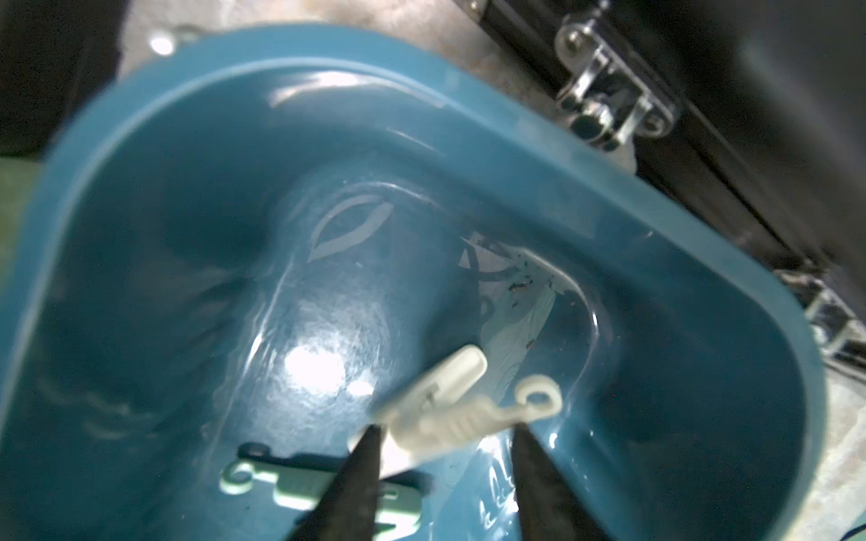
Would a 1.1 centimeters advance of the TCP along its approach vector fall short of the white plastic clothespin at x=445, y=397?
yes
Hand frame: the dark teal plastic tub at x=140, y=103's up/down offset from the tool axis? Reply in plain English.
Around 8.8 centimeters up, I think.
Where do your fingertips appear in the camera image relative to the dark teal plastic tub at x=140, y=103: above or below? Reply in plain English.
In the camera image, the fingertips are below the dark teal plastic tub at x=140, y=103.
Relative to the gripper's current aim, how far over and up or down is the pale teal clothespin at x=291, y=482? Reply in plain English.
About 6.1 centimeters left and 3.8 centimeters down.
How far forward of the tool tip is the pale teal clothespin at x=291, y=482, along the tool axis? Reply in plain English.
I'd say 1.0 centimeters.
